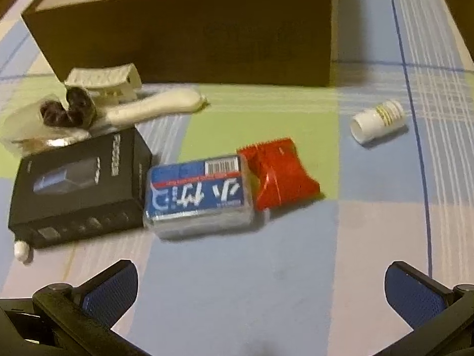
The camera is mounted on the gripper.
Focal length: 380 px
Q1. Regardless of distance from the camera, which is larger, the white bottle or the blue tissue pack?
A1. blue tissue pack

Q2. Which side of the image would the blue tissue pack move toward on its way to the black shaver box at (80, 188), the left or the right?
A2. left

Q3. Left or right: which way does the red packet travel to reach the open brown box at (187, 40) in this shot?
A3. left

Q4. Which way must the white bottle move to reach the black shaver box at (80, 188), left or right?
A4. left

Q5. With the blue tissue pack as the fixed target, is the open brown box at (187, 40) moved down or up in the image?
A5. down

